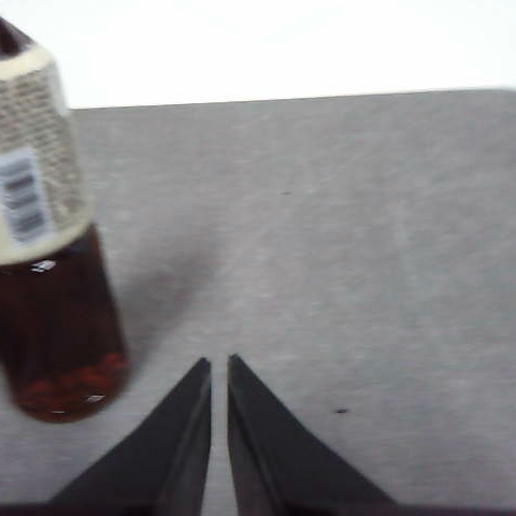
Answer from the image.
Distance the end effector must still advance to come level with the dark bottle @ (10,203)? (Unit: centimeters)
7.8 centimeters

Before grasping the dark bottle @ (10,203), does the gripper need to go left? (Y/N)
Y

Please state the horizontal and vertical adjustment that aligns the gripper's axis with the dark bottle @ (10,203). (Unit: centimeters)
8.0 centimeters to the left and 2.3 centimeters up

